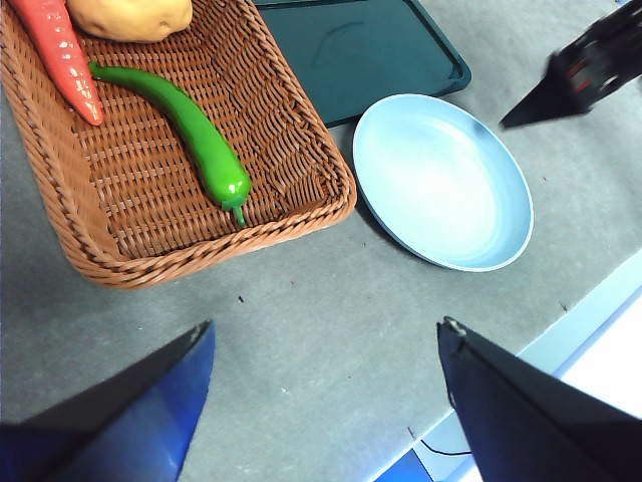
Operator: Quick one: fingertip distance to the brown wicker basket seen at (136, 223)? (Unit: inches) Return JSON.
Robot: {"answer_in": 9.3}
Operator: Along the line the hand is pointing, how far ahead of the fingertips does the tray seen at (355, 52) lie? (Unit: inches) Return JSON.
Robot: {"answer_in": 16.9}
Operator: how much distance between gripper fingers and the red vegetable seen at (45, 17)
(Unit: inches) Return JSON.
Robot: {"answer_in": 12.8}
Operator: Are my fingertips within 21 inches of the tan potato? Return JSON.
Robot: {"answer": true}
